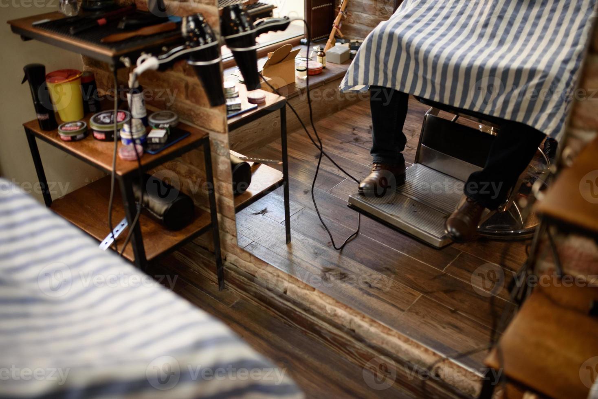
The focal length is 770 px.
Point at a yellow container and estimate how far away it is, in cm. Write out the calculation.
Location: (66, 94)
Edge pixels: (60, 69), (73, 121)
Size in the image = √((73 − 60)² + (121 − 69)²) = 54 px
True size ≈ 15.7 cm
Depth = focal length × true size ÷ size in the image = 770 × 15.7 ÷ 54 = 223.9 cm
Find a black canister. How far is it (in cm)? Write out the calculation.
Location: (40, 95)
Edge pixels: (31, 64), (49, 130)
Size in the image = √((49 − 31)² + (130 − 64)²) = 68 px
True size ≈ 19.9 cm
Depth = focal length × true size ÷ size in the image = 770 × 19.9 ÷ 68 = 225.3 cm
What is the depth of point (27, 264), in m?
1.65
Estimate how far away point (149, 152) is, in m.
2.14
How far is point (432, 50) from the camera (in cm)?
252.3
